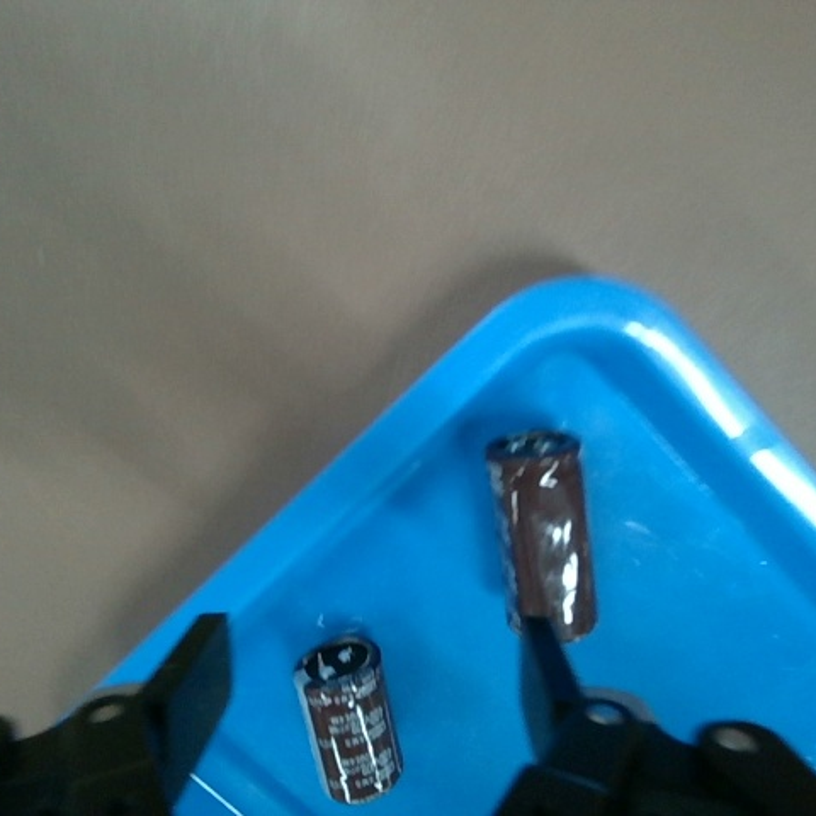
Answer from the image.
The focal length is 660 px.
1. How far off are the gripper fingertips from the blue tray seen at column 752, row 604?
About 0.137 meters from the blue tray.
2. Up-down offset from the TCP line to the dark cylindrical capacitor seen at column 339, row 675, per the wrist camera?
It's 0.027 meters down.
3. Relative to my gripper, is the dark cylindrical capacitor seen at column 339, row 675 on the left or the right?
Left, that's it.
4. How far ahead, along the approach direction, is the dark cylindrical capacitor seen at column 339, row 675 from the gripper fingers?
0.047 meters more.
